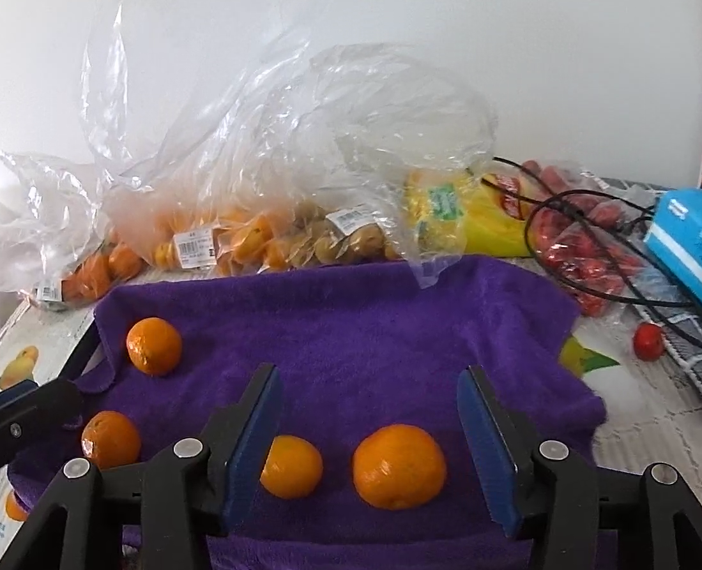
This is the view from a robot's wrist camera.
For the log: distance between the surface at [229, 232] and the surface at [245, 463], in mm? 308 mm
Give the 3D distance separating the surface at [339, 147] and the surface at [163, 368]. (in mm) 209 mm
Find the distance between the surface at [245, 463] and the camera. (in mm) 76 mm
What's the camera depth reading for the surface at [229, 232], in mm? 357 mm
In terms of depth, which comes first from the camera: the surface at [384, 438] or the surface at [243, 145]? the surface at [384, 438]
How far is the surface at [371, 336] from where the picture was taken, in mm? 283 mm
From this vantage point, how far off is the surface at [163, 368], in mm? 266 mm
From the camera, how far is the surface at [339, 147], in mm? 274 mm
